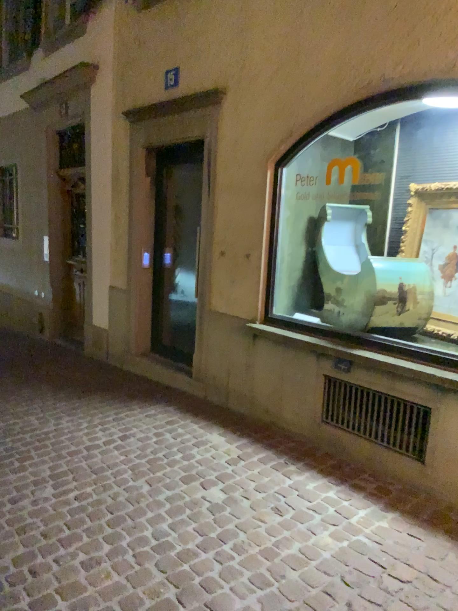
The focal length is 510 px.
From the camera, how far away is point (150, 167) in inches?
188

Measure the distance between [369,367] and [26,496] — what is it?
1.96 m

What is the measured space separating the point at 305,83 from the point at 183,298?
7.90 feet

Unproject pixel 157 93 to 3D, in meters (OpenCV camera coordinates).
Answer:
(-0.60, -1.75, 4.33)

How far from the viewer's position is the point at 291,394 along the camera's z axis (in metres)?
3.37

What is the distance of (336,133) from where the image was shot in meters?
3.69

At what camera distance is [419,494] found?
2615 millimetres

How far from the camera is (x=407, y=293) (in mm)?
3049

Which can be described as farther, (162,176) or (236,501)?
(162,176)

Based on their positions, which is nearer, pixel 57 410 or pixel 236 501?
pixel 236 501

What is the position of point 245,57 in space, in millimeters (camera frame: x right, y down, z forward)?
(123, -1685, 3551)

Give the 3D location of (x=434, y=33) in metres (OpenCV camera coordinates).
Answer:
(1.03, -1.33, 2.54)

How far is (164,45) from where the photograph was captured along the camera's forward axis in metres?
4.28

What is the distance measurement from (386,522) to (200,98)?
10.3 ft

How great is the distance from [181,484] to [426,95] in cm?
243

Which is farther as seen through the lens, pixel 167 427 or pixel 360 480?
pixel 167 427

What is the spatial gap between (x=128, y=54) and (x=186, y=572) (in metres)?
4.29

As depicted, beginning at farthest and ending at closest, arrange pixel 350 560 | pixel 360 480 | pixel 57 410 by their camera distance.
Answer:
pixel 57 410, pixel 360 480, pixel 350 560

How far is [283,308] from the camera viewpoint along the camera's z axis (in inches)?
149

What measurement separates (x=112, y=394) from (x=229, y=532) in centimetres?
213

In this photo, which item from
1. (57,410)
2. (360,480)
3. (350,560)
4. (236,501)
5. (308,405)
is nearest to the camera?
(350,560)

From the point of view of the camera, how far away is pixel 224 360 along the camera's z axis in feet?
12.7

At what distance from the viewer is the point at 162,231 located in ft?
16.3
